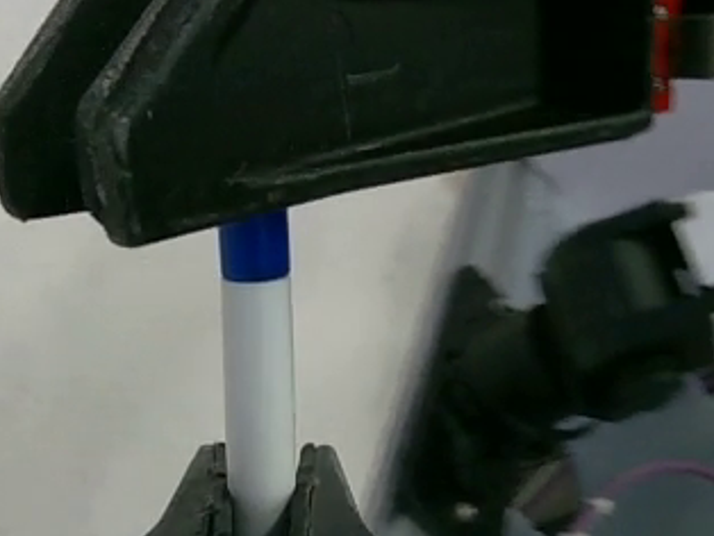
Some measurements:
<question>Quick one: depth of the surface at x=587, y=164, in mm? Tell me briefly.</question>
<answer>The surface at x=587, y=164 sits 738 mm from the camera.</answer>
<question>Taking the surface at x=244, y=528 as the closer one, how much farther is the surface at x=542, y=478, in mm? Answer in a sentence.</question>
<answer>The surface at x=542, y=478 is more remote from the camera than the surface at x=244, y=528 by 410 mm.</answer>
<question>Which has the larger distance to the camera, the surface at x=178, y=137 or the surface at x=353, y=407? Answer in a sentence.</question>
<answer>Checking the surface at x=178, y=137 against the surface at x=353, y=407, the farther from the camera turns out to be the surface at x=353, y=407.</answer>
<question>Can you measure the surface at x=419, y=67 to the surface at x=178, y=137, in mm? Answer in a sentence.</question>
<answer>The real-world distance between the surface at x=419, y=67 and the surface at x=178, y=137 is approximately 35 mm.</answer>
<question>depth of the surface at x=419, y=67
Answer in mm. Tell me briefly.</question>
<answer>The surface at x=419, y=67 sits 109 mm from the camera.</answer>
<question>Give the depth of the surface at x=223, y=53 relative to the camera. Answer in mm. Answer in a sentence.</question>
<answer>From where the picture was taken, the surface at x=223, y=53 is about 91 mm away.</answer>
